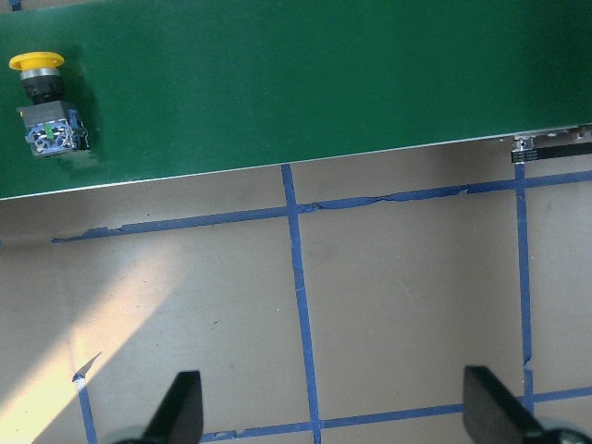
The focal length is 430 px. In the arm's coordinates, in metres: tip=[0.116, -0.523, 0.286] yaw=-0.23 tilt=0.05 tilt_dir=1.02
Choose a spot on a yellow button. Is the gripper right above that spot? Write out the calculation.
Yellow button: at (45, 104)
Spot straight below the gripper: (305, 261)
Offset right in the image: about -0.205 m
Offset up in the image: about 0.143 m
Image right, in the arm's axes = (cos(yaw), sin(yaw)) = (cos(-0.23), sin(-0.23)) = (0.974, -0.228)
Image up, in the arm's axes = (-sin(yaw), cos(yaw)) = (0.228, 0.974)
Move = offset right * image right + offset up * image up = -0.205 * (0.974, -0.228) + 0.143 * (0.228, 0.974) = (-0.167, 0.186) m
Goal = tip + move = (0.116, -0.523) + (-0.167, 0.186) = (-0.051, -0.337) m
Length of the move = sqrt((-0.167)^2 + 0.186^2) = 0.250 m
Lined up (within 0.02 m)? 0.250 >= 0.02, so no
